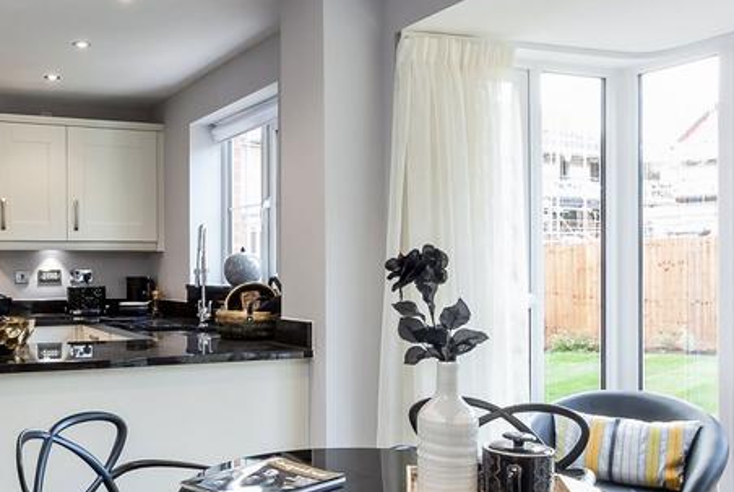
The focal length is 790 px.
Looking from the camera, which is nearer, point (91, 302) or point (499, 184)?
point (499, 184)

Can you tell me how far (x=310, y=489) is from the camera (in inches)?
70.7

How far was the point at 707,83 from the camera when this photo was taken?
381 cm

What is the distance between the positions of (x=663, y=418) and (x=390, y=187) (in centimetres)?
139

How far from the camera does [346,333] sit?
3.23 meters

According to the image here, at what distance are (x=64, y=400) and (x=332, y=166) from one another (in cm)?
138

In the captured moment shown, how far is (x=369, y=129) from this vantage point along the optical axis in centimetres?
330

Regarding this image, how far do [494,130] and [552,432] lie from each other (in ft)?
3.99

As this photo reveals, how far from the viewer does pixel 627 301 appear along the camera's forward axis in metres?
4.07

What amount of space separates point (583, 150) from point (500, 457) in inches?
107

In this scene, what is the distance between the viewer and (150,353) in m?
3.05

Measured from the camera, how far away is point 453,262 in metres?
3.31

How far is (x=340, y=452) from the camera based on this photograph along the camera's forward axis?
2.25 metres

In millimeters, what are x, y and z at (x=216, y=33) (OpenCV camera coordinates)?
(-814, -1136, 4166)

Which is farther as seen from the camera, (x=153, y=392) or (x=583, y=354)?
(x=583, y=354)

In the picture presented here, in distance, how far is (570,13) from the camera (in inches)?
127

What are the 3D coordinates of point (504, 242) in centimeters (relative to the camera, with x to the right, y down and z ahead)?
(53, -1, 340)

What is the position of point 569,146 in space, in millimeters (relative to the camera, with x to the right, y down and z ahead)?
(930, -474, 4097)

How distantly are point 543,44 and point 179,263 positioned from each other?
2889mm

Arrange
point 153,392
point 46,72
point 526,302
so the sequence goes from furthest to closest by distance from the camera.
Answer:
1. point 46,72
2. point 526,302
3. point 153,392

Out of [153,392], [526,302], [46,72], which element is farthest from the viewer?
[46,72]

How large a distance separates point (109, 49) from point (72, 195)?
4.64ft
